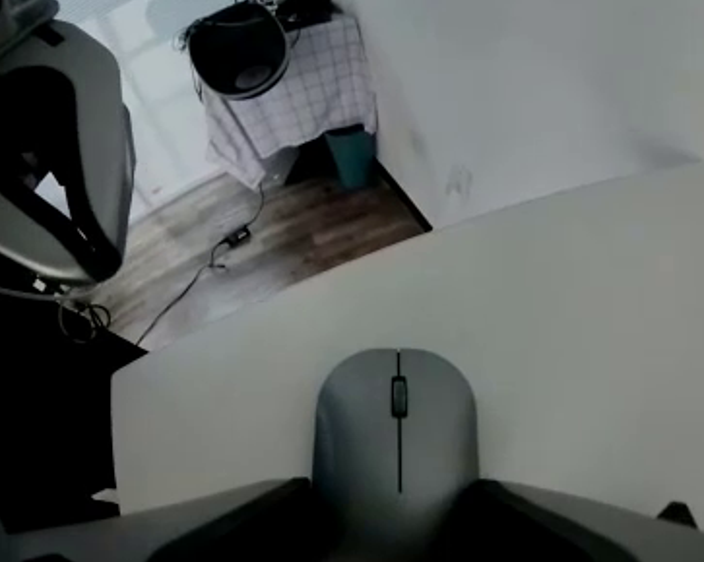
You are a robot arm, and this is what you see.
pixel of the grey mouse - (398, 473)
